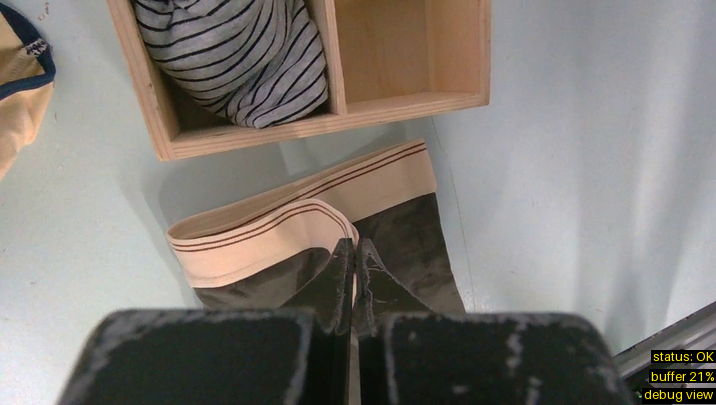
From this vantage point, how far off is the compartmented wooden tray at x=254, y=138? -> 15.4 centimeters
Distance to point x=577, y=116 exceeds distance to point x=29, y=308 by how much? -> 8.9 centimeters
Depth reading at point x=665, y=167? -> 33.7 centimeters
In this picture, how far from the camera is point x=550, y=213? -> 30.4 centimeters
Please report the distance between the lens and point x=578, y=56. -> 26.5 centimeters
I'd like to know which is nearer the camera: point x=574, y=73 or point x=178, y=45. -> point x=178, y=45
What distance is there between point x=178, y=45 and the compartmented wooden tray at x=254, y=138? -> 4.4 centimeters
